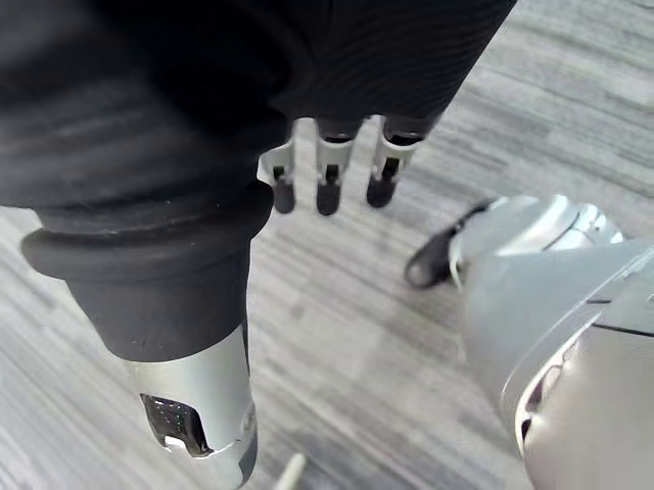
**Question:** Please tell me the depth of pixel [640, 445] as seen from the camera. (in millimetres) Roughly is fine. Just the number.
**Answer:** 127

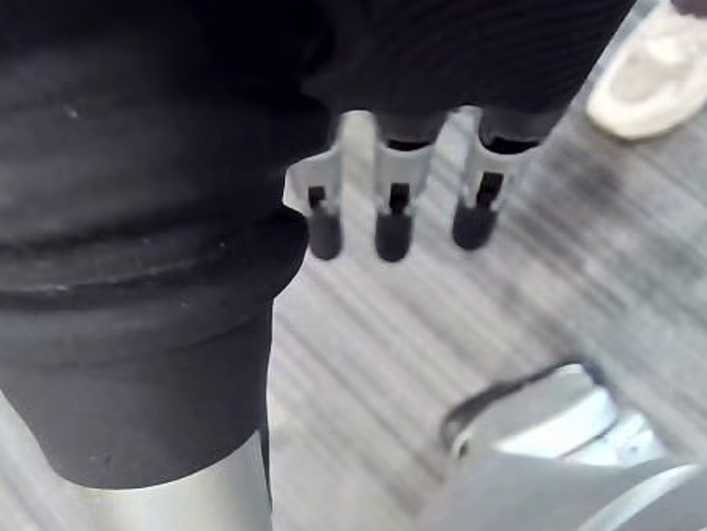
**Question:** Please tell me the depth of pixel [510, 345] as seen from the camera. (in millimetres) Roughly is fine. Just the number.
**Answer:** 544

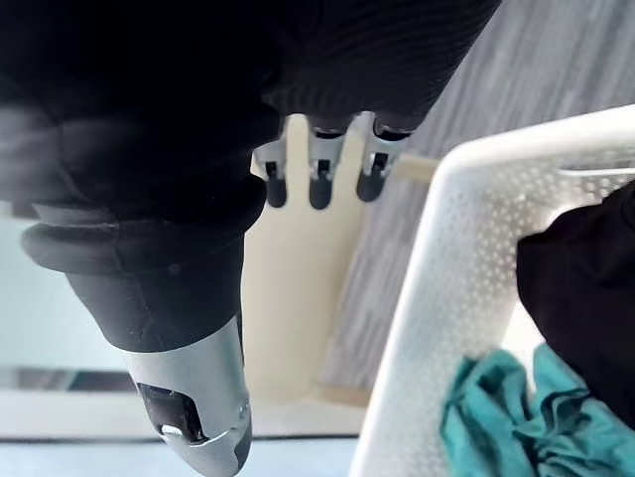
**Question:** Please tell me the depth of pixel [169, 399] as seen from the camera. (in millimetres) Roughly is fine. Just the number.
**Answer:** 76

